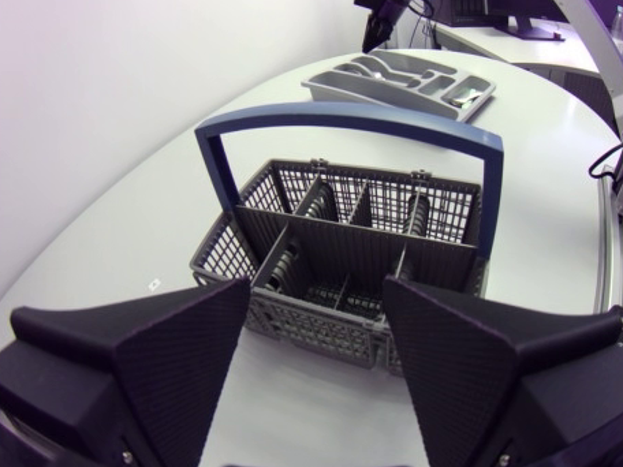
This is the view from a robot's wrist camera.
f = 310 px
viewer distance to the surface at (290,185): 33.2 cm.
sensor-to-surface at (223,234) distance: 30.0 cm.
nearer to lens (the surface at (93,212) / the surface at (532,206)): The surface at (532,206).
depth at the surface at (566,194): 34.8 cm.
the surface at (82,251) camera depth: 47.9 cm.
lens-to-surface at (342,176) distance: 30.4 cm.
